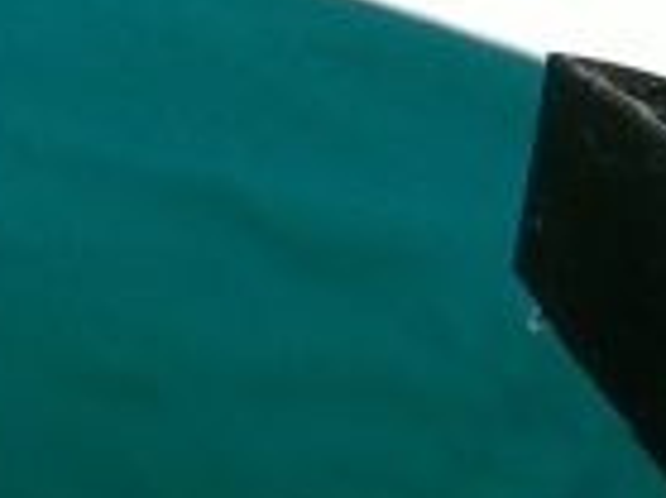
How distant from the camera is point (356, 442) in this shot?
0.17 m

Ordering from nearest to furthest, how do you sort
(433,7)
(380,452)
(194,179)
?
(380,452) → (194,179) → (433,7)

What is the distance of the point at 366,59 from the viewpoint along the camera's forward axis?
0.22 m

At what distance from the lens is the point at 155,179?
20.3cm

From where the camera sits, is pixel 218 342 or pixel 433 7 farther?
pixel 433 7

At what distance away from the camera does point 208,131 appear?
8.31 inches

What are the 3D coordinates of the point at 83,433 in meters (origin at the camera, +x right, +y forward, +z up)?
(-0.042, 0.174, -0.031)

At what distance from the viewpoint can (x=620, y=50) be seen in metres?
0.23

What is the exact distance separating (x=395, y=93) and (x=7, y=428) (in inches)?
4.02

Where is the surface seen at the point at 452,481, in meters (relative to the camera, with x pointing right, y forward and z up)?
(0.017, 0.173, -0.036)

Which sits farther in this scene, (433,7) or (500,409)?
(433,7)

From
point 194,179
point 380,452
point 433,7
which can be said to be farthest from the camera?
point 433,7

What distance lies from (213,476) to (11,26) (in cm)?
11.7

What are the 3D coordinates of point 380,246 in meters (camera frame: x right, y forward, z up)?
(0.008, 0.197, 0.001)

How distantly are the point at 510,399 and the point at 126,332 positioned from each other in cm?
6.5

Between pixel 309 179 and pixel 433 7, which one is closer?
pixel 309 179

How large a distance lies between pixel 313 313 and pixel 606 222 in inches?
3.54

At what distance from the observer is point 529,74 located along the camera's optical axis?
0.22 m

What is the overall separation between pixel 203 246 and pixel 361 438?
0.05 metres

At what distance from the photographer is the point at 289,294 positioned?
7.50 inches

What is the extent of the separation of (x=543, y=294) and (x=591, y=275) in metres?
0.01

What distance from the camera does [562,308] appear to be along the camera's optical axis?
0.378 ft

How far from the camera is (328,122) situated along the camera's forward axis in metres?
0.21
